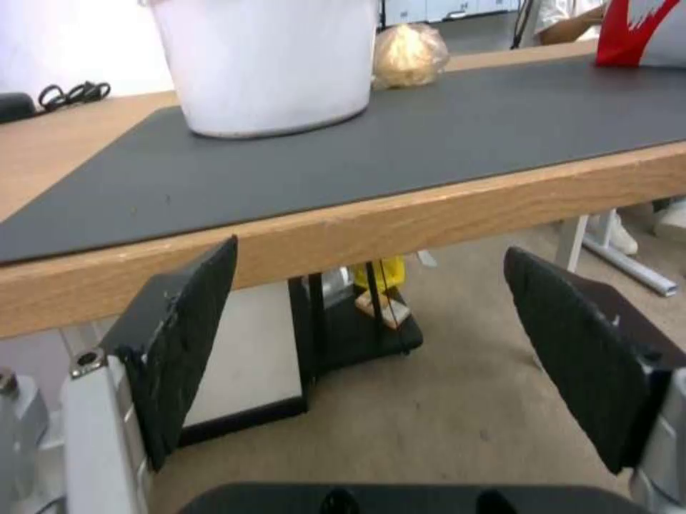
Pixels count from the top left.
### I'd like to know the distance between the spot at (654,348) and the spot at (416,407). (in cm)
Estimated: 106.7 centimeters.

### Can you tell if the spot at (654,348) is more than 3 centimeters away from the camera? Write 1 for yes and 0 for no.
1

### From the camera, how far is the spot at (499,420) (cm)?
The spot at (499,420) sits about 101.8 centimeters away.

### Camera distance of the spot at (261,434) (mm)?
1054 millimeters.

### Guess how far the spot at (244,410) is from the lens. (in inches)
Looks like 42.2 inches.

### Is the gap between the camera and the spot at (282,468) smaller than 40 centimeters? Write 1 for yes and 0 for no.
0

